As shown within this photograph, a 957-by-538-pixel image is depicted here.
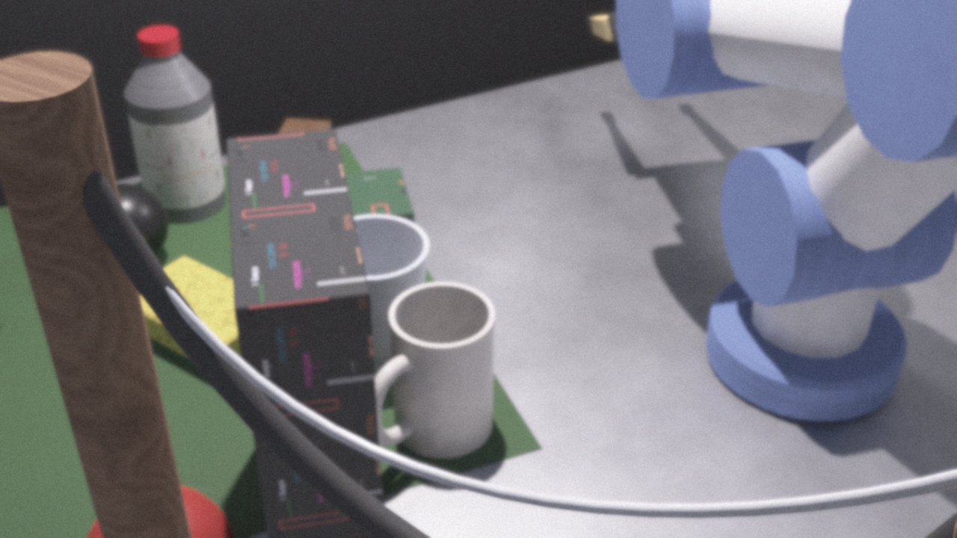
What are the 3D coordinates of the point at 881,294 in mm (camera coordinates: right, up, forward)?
(315, -20, 866)

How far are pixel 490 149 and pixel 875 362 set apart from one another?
431 mm

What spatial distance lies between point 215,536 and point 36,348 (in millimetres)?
293

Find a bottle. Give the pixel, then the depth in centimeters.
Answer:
(175, 130), 88.4 centimeters

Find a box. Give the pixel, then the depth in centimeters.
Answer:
(303, 314), 49.6 centimeters

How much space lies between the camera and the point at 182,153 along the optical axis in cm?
89.8

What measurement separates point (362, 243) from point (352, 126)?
1.058 feet

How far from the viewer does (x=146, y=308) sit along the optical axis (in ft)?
2.603

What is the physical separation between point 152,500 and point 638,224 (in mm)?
648

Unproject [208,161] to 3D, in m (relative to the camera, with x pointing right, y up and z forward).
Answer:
(-0.223, 0.090, 0.918)

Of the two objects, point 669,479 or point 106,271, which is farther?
point 669,479

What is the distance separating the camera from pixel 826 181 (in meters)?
0.657

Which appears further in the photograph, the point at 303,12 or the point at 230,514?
the point at 303,12

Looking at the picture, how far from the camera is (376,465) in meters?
0.560

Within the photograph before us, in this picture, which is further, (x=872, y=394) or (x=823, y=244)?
(x=872, y=394)

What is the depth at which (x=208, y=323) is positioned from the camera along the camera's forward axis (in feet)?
2.558

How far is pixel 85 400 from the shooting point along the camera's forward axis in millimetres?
322

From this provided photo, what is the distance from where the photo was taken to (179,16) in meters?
1.241

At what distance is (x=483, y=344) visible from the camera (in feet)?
2.223
